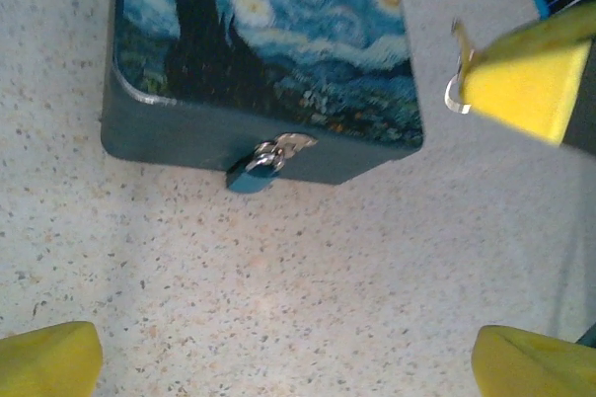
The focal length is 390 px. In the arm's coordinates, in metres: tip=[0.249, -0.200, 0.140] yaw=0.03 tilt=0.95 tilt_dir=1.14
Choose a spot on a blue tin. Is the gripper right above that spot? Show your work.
Blue tin: at (260, 26)
Going straight down, the gripper lands at: (157, 340)
Error right in the image ≈ 0.014 m
Error up in the image ≈ 0.145 m
Image right, in the arm's axes = (cos(yaw), sin(yaw)) = (cos(0.03), sin(0.03)) = (1.000, 0.030)
Image up, in the arm's axes = (-sin(yaw), cos(yaw)) = (-0.030, 1.000)
Move = error right · image right + error up · image up = 0.014 · (1.000, 0.030) + 0.145 · (-0.030, 1.000) = (0.010, 0.145) m
Target = tip + move = (0.249, -0.200) + (0.010, 0.145) = (0.259, -0.055) m
Length of the move = √(0.010² + 0.145²) = 0.145 m
Lined up (within 0.02 m)? 0.145 ≥ 0.02, so no
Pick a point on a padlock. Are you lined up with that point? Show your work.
Padlock: at (254, 172)
Going straight down, the gripper lands at: (157, 340)
Error right in the image ≈ 0.038 m
Error up in the image ≈ 0.091 m
Image right, in the arm's axes = (cos(yaw), sin(yaw)) = (cos(0.03), sin(0.03)) = (1.000, 0.030)
Image up, in the arm's axes = (-sin(yaw), cos(yaw)) = (-0.030, 1.000)
Move = error right · image right + error up · image up = 0.038 · (1.000, 0.030) + 0.091 · (-0.030, 1.000) = (0.035, 0.092) m
Target = tip + move = (0.249, -0.200) + (0.035, 0.092) = (0.284, -0.108) m
Length of the move = √(0.035² + 0.092²) = 0.098 m
Lined up (within 0.02 m)? 0.098 ≥ 0.02, so no
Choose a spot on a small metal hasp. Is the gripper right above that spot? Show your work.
Small metal hasp: at (289, 144)
Going straight down, the gripper lands at: (157, 340)
Error right in the image ≈ 0.043 m
Error up in the image ≈ 0.097 m
Image right, in the arm's axes = (cos(yaw), sin(yaw)) = (cos(0.03), sin(0.03)) = (1.000, 0.030)
Image up, in the arm's axes = (-sin(yaw), cos(yaw)) = (-0.030, 1.000)
Move = error right · image right + error up · image up = 0.043 · (1.000, 0.030) + 0.097 · (-0.030, 1.000) = (0.040, 0.098) m
Target = tip + move = (0.249, -0.200) + (0.040, 0.098) = (0.289, -0.102) m
Length of the move = √(0.040² + 0.098²) = 0.106 m
Lined up (within 0.02 m)? 0.106 ≥ 0.02, so no
